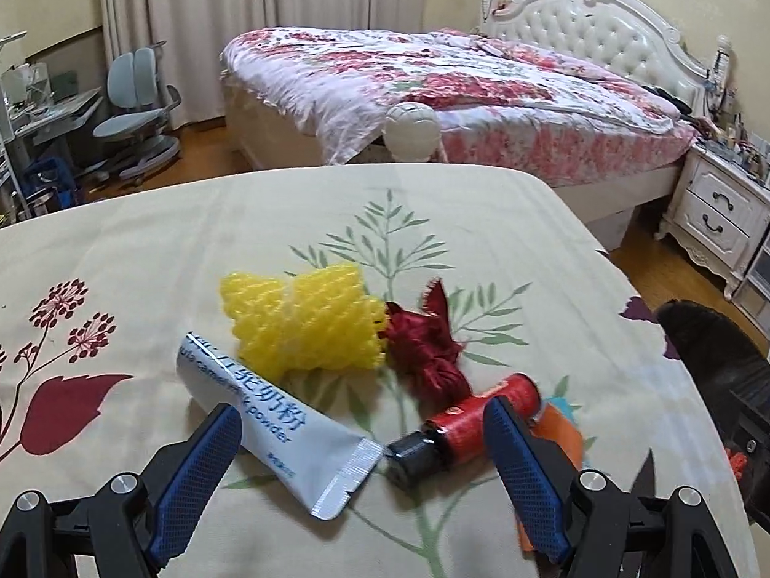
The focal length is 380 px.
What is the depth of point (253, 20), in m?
2.021
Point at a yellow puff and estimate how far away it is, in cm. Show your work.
Position in the image: (319, 319)
Edges: (232, 331), (385, 309)
Apparent size = √((385 − 232)² + (331 − 309)²) = 155 px
Real size ≈ 6.9 cm
Distance = focal length × real size / apparent size = 380 × 6.9 / 155 = 16.9 cm
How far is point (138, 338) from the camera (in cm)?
19.8
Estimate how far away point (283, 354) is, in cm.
15.7
